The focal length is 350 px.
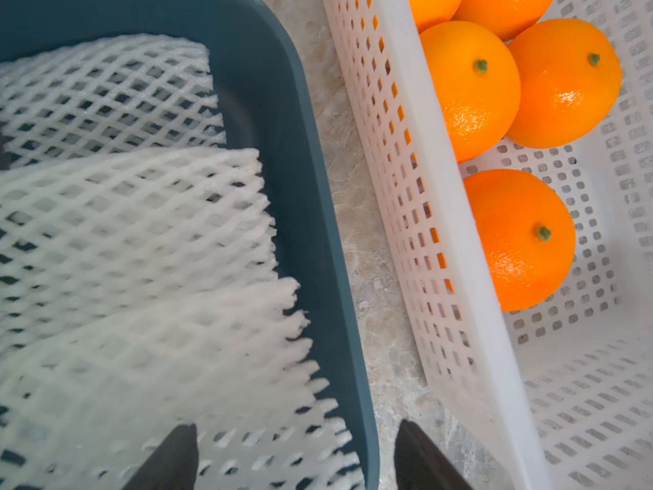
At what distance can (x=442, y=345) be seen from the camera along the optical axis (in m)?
0.176

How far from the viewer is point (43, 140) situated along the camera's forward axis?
137mm

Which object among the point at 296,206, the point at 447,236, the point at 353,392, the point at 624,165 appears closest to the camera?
the point at 447,236

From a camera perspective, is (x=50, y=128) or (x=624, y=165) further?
(x=624, y=165)

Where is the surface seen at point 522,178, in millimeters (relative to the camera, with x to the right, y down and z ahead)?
(108, -35, 200)

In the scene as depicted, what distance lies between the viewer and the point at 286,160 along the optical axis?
169 mm

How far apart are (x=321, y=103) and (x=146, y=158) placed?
133mm

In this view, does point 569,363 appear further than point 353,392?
Yes

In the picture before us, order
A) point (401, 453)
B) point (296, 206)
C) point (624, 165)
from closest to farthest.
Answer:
point (401, 453), point (296, 206), point (624, 165)

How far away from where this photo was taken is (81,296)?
0.409 feet

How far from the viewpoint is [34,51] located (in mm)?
143

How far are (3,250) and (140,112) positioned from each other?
0.074 m

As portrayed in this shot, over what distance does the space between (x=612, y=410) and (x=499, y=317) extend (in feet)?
0.423

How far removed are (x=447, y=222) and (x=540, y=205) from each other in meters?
0.102

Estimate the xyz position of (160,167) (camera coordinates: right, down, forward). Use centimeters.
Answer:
(-6.3, -2.8, 12.6)

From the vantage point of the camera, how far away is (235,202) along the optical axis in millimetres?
138

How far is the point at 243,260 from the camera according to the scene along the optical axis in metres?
0.139

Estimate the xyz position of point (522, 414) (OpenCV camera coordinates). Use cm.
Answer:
(6.2, 5.1, 11.7)

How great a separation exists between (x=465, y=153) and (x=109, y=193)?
0.599ft

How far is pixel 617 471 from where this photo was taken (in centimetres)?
15.9

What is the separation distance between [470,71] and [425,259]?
0.098 m

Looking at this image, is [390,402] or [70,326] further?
[390,402]

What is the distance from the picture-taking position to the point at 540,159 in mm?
258
